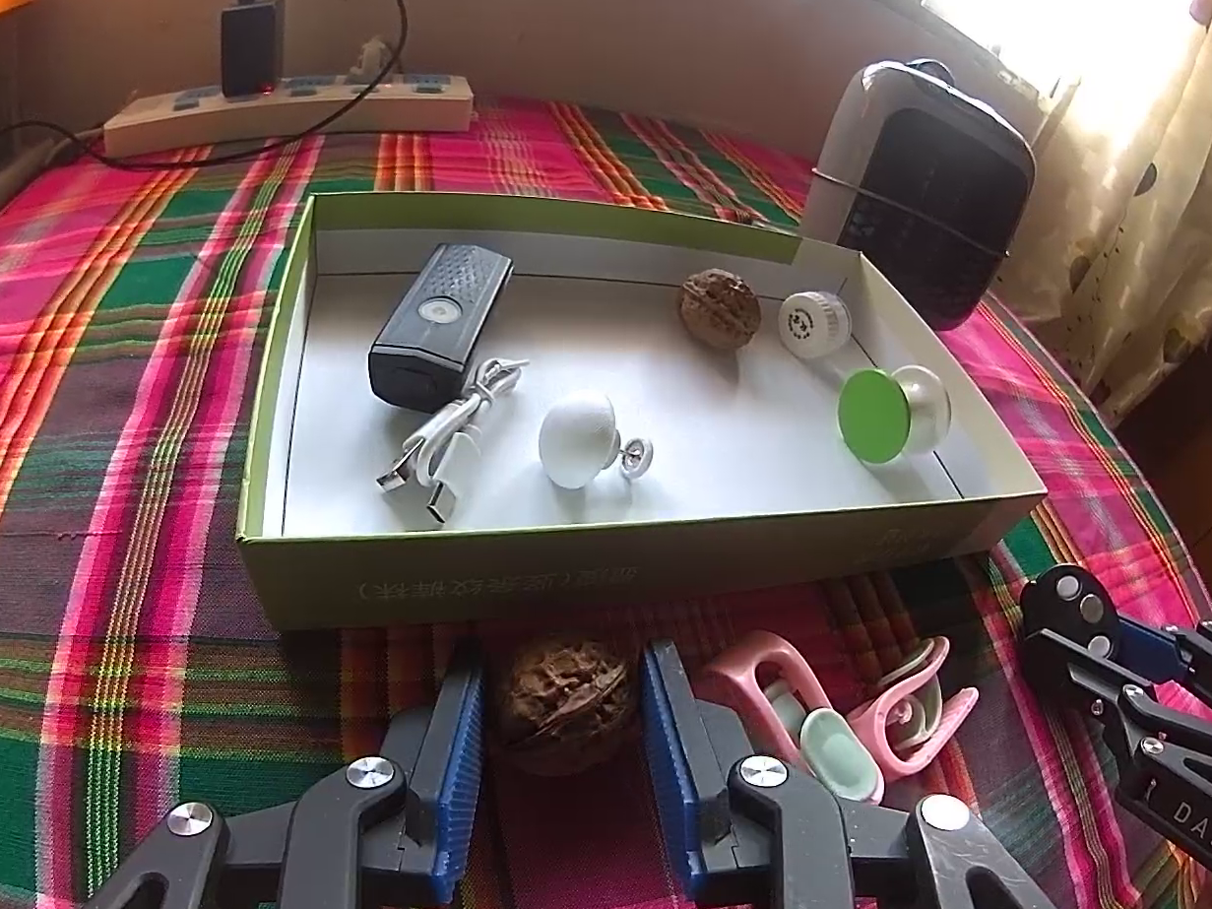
Q1. How wide is the white ball at (x=576, y=443), so I know how far to open the claw?
A: 1.3 inches
B: 0.8 inches
A1. B

Q2. Depth of the white power strip at (x=417, y=101) from the viewer?
A: 12.4 inches
B: 25.9 inches
C: 6.0 inches
A2. A

Q3. Please tell me the depth of the plaid cloth at (x=73, y=452) as seen from the camera.
A: 5.4 inches
B: 19.4 inches
C: 10.3 inches
D: 2.9 inches
A3. A

